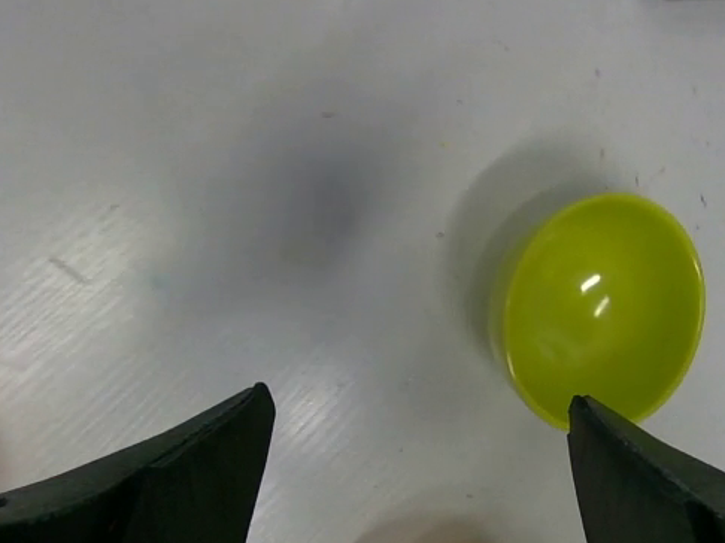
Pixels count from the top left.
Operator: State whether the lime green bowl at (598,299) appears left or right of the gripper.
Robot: Right
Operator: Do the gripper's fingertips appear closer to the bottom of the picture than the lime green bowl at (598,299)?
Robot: Yes
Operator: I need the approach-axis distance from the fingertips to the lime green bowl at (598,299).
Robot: 13.2 cm
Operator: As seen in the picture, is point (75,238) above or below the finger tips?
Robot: Above
